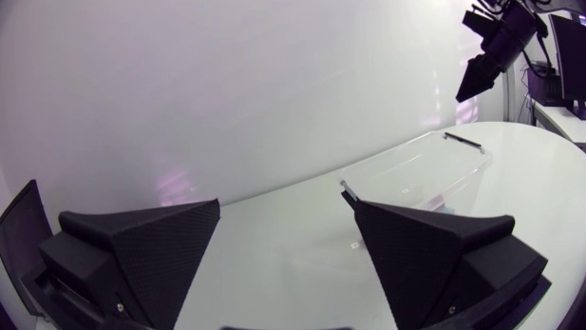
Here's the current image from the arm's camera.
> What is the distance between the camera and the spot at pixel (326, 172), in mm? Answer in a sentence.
The spot at pixel (326, 172) sits about 816 millimeters away.
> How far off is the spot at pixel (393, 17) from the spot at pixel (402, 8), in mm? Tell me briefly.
Straight line: 74 millimeters.
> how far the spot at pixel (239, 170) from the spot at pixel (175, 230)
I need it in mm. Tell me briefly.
Roughly 705 millimeters in a straight line.
